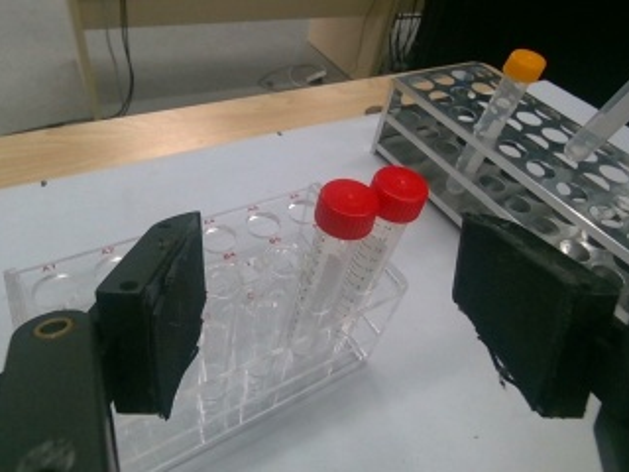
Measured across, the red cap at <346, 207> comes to 2 centimetres.
